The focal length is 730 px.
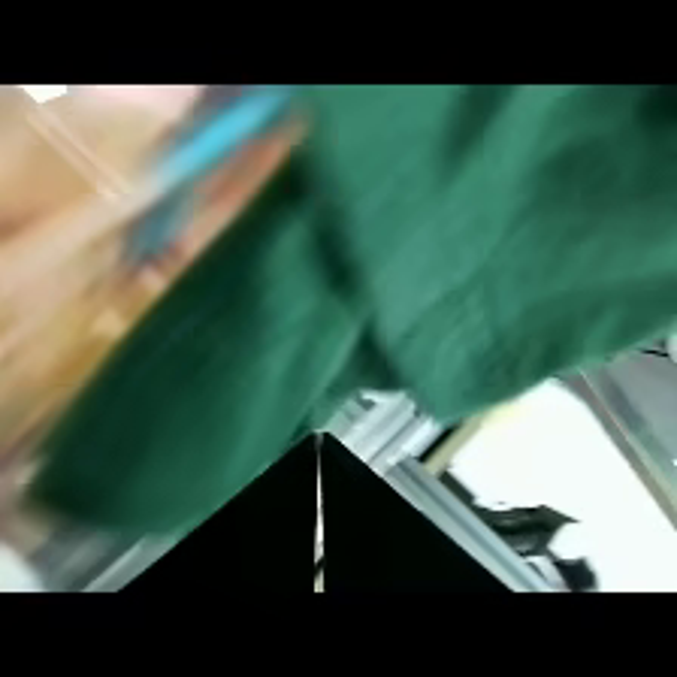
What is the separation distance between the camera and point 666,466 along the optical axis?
1.560 ft

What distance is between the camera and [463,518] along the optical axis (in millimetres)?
421

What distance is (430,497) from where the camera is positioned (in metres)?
0.426
